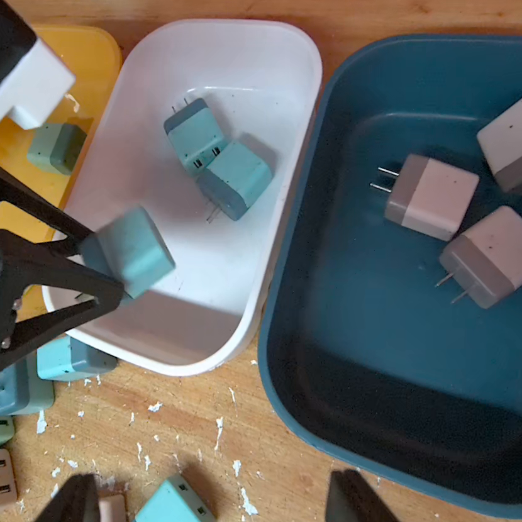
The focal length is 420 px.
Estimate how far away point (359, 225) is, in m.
0.31
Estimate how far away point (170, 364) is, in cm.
26.5
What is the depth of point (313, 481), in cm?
27.5
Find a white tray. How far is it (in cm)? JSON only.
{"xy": [247, 65], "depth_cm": 36.0}
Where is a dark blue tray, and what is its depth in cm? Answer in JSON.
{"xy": [465, 400], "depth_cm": 25.9}
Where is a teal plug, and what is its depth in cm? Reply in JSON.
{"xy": [234, 180], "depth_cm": 32.5}
